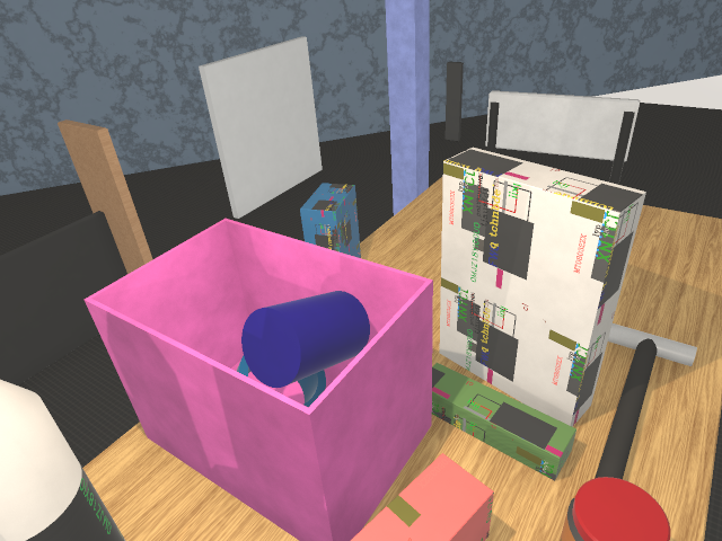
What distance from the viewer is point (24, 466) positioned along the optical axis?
0.36 meters

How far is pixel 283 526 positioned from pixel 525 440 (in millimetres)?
274

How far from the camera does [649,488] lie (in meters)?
0.55

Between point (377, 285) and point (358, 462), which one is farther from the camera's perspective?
point (377, 285)

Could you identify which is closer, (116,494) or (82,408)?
(116,494)

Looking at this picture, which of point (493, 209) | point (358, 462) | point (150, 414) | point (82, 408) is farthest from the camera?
point (82, 408)

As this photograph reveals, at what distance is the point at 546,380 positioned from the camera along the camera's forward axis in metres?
0.61

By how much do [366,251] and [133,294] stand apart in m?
0.50

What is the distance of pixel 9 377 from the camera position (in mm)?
1829

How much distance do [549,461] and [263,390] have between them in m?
0.34

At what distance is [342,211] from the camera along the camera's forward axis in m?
0.79

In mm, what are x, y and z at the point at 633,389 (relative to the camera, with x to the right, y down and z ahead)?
(335, 146, 630)

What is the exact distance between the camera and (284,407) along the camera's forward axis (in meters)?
0.40

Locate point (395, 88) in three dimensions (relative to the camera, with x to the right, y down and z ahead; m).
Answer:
(0.145, -0.768, 2.161)

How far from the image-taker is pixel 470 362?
69.8cm

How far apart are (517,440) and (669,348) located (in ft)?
0.92

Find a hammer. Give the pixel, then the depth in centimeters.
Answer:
(635, 391), 62.7 centimeters

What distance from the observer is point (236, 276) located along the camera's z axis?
70.3 cm

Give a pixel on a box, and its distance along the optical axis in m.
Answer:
(531, 275), 0.557 m

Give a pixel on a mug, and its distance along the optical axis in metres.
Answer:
(304, 337), 0.467 metres
